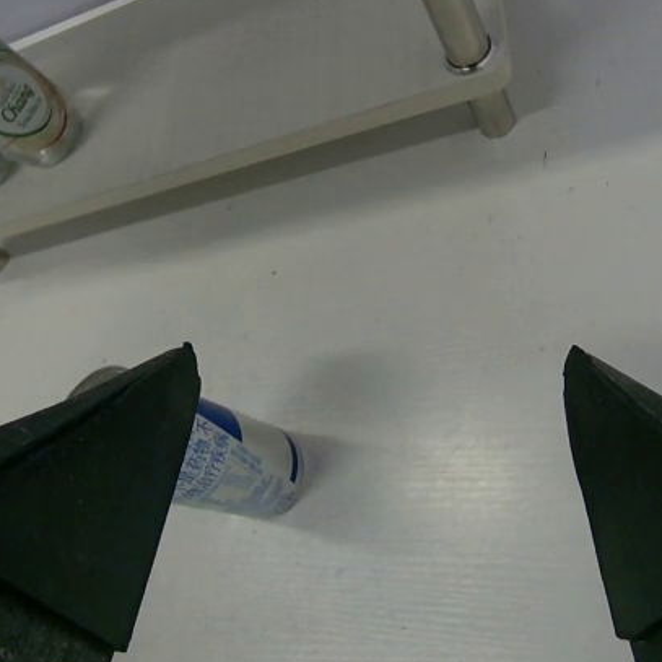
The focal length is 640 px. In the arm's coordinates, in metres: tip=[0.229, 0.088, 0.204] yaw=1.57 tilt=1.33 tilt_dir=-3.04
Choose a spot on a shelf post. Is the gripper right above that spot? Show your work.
Shelf post: pixel (464, 54)
Going straight down, the gripper lands at: (552, 481)
Error right in the image ~ -0.012 m
Error up in the image ~ 0.218 m
Image right, in the arm's axes = (cos(yaw), sin(yaw)) = (cos(1.57), sin(1.57)) = (0.001, 1.000)
Image up, in the arm's axes = (-sin(yaw), cos(yaw)) = (-1.000, 0.001)
Move = error right * image right + error up * image up = -0.012 * (0.001, 1.000) + 0.218 * (-1.000, 0.001) = (-0.218, -0.012) m
Target = tip + move = (0.229, 0.088) + (-0.218, -0.012) = (0.011, 0.076) m
Length of the move = sqrt((-0.218)**2 + (-0.012)**2) = 0.218 m
Lined up (within 0.02 m)? 0.218 >= 0.02, so no
